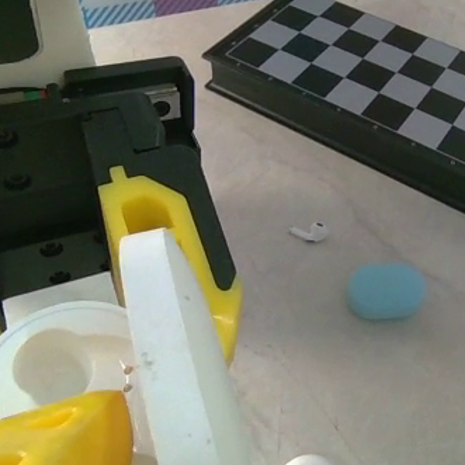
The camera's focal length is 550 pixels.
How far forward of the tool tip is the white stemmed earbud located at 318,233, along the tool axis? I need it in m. 0.351
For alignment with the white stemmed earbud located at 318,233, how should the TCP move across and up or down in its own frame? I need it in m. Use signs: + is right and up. (0.009, -0.156)
